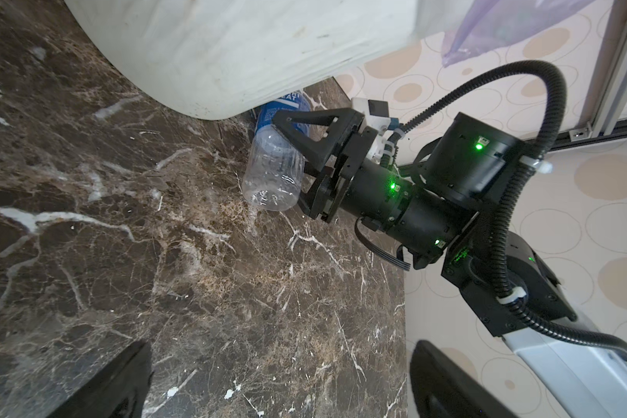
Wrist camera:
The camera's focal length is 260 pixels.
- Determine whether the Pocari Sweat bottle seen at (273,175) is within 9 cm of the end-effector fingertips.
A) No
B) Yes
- A)
